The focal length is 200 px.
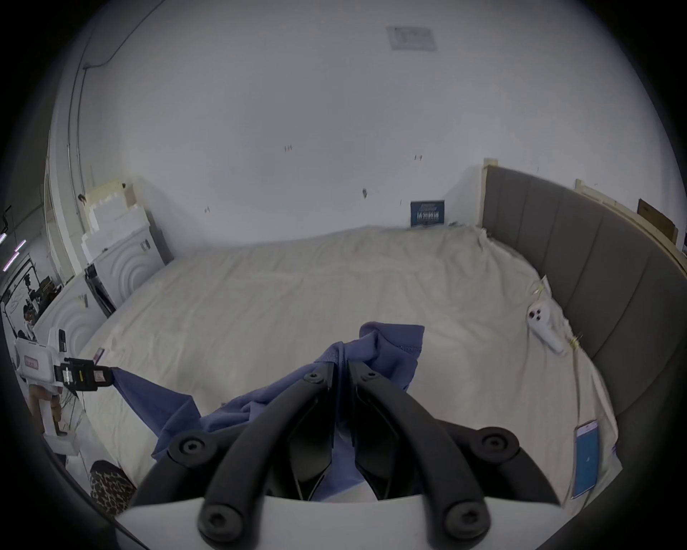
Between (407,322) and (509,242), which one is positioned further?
(509,242)

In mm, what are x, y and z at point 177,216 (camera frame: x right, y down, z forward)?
(-1204, -424, 1108)

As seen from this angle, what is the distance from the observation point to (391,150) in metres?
0.803

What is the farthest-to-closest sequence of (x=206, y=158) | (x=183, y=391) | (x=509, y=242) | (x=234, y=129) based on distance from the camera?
(x=206, y=158) > (x=234, y=129) > (x=509, y=242) > (x=183, y=391)

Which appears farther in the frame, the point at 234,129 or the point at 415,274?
the point at 234,129

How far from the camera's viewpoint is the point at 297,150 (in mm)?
843

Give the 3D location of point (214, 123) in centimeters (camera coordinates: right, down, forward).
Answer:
(-70.7, -83.3, 75.7)

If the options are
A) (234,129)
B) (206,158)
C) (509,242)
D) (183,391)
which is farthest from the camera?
(206,158)

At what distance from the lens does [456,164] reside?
2.568ft

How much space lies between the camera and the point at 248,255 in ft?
3.111

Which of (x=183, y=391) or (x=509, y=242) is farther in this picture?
(x=509, y=242)

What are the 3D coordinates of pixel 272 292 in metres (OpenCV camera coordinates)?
(-0.232, 0.053, 0.630)

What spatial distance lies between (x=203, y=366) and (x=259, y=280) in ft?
1.237

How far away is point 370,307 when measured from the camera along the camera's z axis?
0.499 metres

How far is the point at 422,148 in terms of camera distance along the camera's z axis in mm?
774

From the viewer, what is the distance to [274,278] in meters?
0.700

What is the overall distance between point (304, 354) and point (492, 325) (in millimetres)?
420

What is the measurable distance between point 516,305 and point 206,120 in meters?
1.565

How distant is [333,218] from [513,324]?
2.941 ft

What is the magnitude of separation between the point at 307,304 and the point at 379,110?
34.07 inches

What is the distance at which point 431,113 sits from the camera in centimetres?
67.0

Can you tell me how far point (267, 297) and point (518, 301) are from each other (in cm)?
71.7

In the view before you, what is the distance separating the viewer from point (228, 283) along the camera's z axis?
721 millimetres
